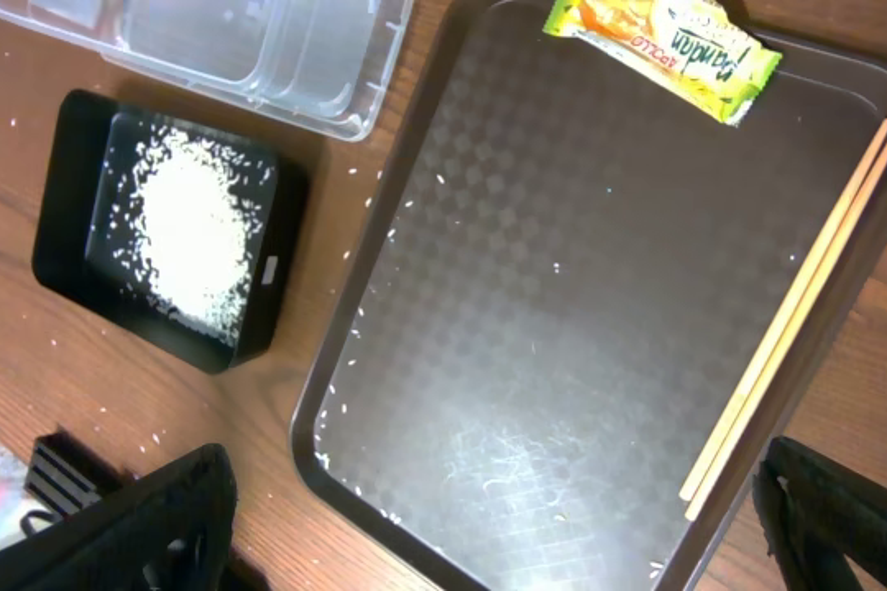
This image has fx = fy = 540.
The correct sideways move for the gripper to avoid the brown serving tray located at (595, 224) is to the left.
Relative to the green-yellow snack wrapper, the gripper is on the left.
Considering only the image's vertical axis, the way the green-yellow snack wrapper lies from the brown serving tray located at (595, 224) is up.
